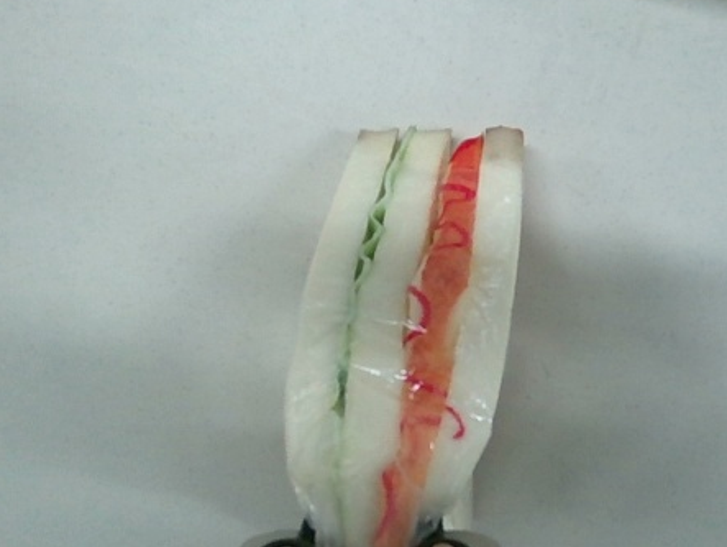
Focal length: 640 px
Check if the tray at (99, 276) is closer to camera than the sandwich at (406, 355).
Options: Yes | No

No

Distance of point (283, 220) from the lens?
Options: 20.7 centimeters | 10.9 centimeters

20.7 centimeters

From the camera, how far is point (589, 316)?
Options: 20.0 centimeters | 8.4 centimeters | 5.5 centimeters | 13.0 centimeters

20.0 centimeters

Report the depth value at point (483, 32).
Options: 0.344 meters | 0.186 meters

0.186 meters

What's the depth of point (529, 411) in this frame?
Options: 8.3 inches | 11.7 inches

8.3 inches

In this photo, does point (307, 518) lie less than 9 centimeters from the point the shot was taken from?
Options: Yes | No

No

